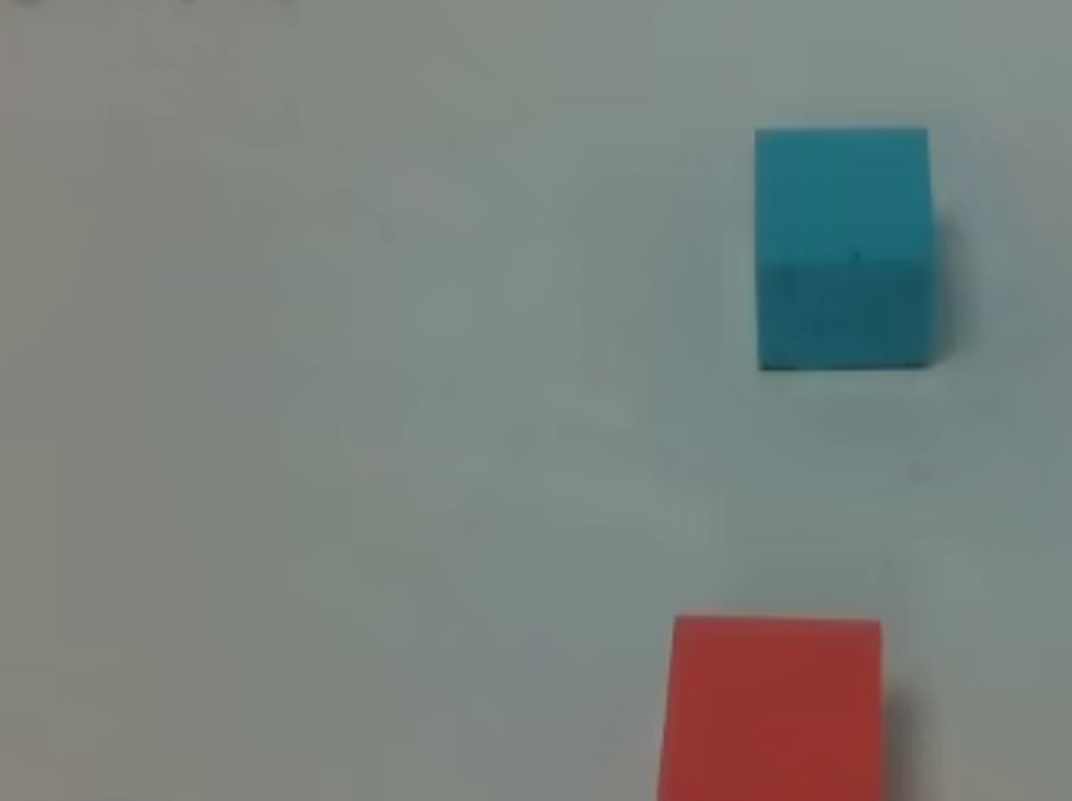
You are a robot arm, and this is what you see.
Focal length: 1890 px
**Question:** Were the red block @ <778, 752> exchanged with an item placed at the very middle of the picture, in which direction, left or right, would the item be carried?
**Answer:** right

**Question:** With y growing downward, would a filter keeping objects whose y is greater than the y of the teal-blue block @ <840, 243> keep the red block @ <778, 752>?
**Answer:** yes

